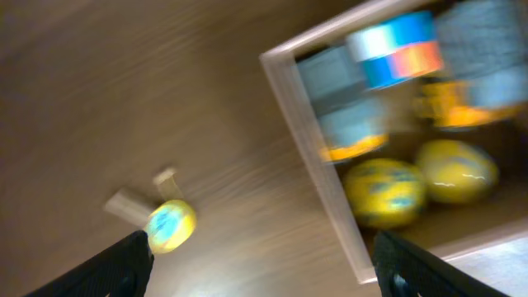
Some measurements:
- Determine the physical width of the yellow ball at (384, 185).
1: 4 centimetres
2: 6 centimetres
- 2
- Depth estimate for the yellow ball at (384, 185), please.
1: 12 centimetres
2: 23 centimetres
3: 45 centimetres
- 2
